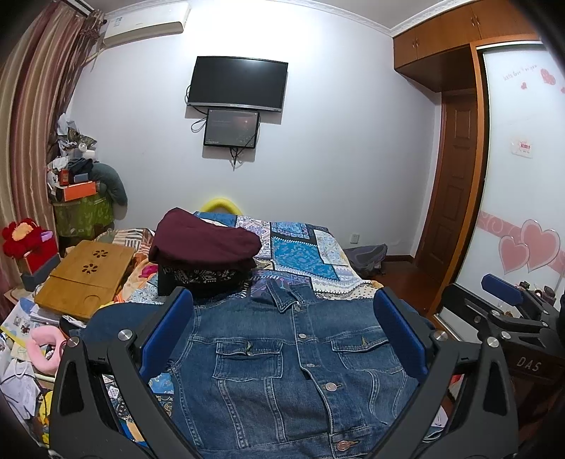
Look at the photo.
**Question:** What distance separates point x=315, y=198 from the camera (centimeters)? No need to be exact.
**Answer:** 183 cm

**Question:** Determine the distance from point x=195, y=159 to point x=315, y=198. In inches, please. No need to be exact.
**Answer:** 41 in

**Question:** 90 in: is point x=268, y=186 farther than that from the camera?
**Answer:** No

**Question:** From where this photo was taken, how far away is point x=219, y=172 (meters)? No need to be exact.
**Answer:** 1.61 m

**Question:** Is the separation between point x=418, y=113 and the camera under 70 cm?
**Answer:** No

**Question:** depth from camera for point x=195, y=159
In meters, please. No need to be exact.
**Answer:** 1.54 m

